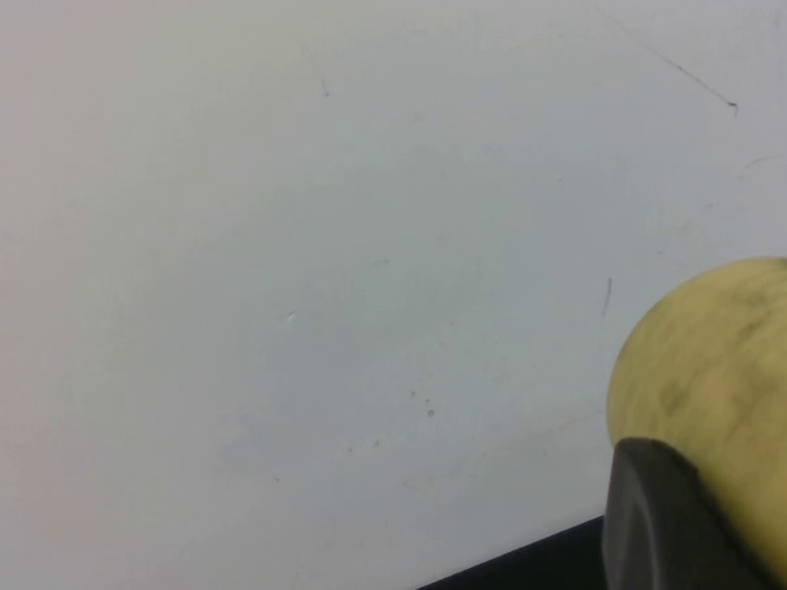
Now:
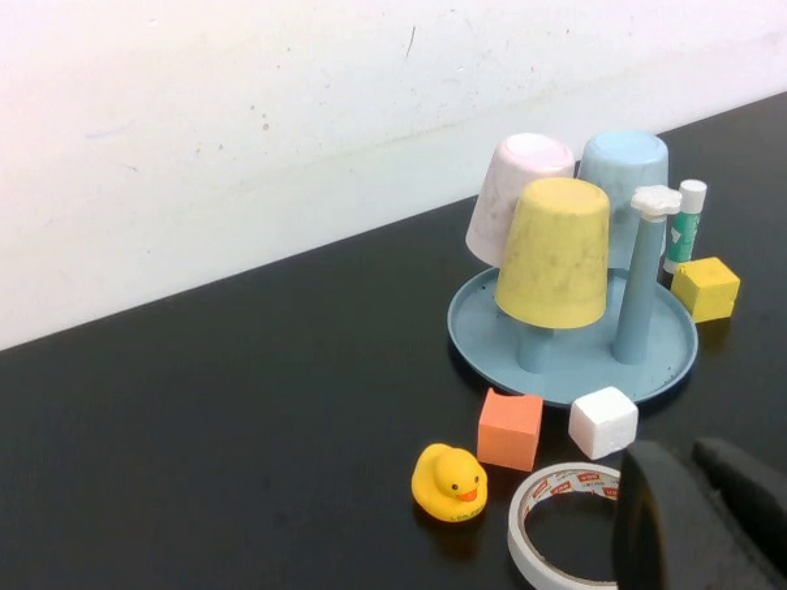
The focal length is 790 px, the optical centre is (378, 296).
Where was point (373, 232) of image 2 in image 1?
[582, 527]
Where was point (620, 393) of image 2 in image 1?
out of view
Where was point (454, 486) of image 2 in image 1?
out of view
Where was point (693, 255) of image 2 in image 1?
out of view
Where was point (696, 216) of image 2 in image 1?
out of view
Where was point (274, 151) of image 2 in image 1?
[444, 440]
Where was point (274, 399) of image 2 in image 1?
out of view
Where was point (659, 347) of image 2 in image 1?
out of view
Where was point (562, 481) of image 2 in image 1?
out of view
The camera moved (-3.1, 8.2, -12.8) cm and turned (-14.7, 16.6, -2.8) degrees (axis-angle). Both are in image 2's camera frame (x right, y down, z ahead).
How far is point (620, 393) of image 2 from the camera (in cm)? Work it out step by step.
In image 1: out of view, so can't triangulate
Estimated depth ≈ 54.8 cm
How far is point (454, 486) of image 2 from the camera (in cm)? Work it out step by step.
In image 1: out of view, so can't triangulate
Estimated depth ≈ 49.4 cm
